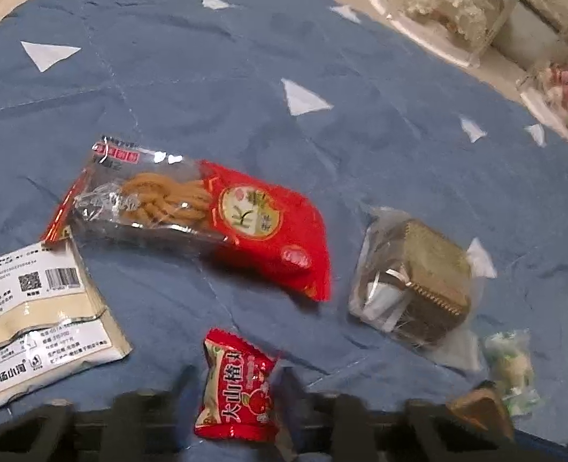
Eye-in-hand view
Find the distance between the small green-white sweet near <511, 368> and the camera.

21.6 centimetres

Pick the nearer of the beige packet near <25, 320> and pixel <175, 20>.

the beige packet near <25, 320>

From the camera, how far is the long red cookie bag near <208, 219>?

17.0 centimetres

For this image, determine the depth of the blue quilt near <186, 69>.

24.9 centimetres

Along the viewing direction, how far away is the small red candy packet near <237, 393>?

14.7 centimetres

